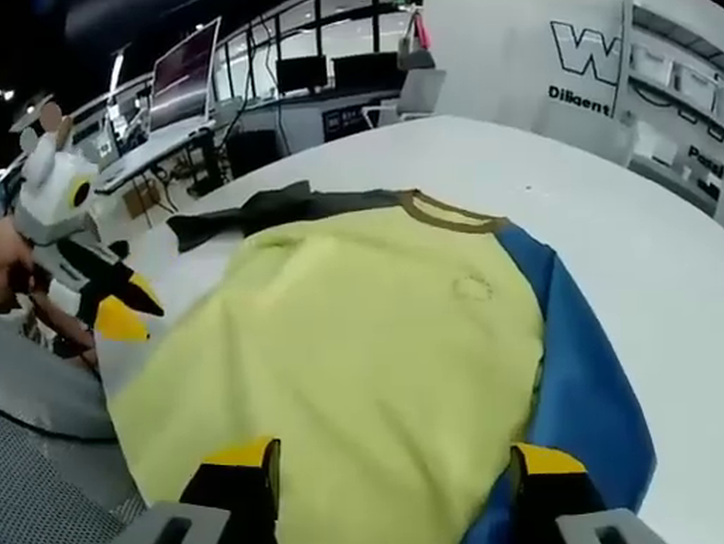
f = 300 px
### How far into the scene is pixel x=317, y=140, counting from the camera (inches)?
80.7 in.

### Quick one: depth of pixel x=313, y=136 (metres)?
2.049 m.

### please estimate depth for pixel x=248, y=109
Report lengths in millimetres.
2316 mm.

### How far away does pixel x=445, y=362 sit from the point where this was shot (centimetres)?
18.6 cm.

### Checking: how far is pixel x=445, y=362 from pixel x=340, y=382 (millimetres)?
72 mm.

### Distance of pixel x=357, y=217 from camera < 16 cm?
No.

